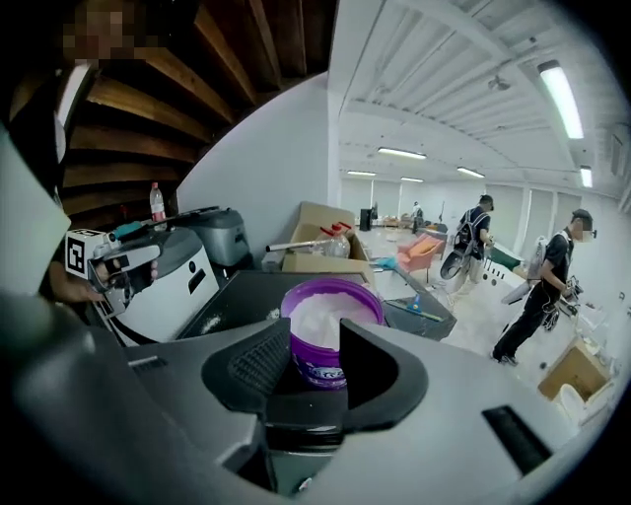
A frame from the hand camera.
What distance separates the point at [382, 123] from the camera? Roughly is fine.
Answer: approx. 199 cm
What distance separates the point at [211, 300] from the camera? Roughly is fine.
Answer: approx. 44 cm
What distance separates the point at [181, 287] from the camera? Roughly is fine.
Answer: approx. 44 cm
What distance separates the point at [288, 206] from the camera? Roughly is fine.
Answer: approx. 143 cm
